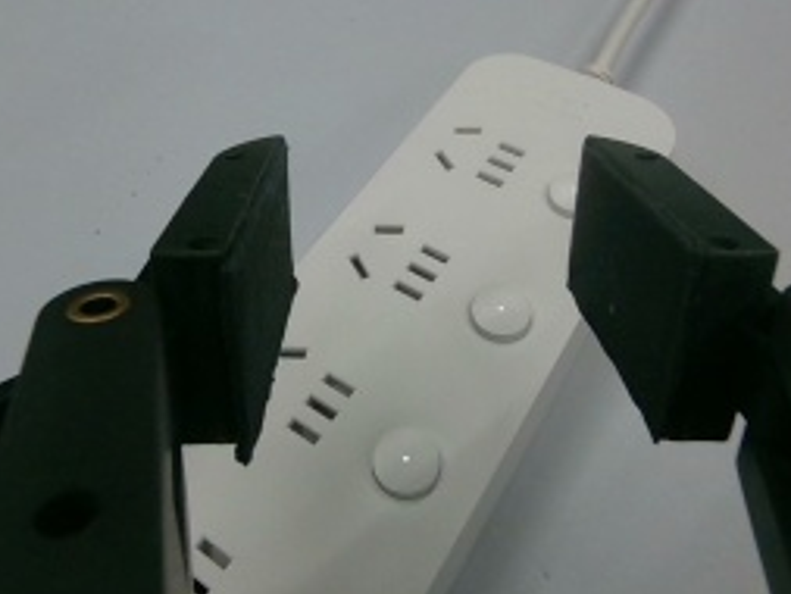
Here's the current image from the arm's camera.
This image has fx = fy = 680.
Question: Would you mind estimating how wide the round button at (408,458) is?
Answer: 1.4 cm

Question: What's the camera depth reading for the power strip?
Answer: 16.2 cm

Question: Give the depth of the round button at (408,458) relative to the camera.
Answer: 14.2 cm

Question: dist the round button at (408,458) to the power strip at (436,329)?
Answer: 3.2 cm

